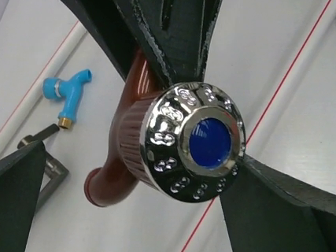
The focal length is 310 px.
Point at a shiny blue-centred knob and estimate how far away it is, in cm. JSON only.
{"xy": [195, 141], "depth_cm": 9.3}
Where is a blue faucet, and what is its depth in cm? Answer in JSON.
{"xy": [67, 94], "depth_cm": 52.5}
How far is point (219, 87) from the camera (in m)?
0.427
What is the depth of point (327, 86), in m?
0.364
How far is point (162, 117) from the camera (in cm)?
9.3
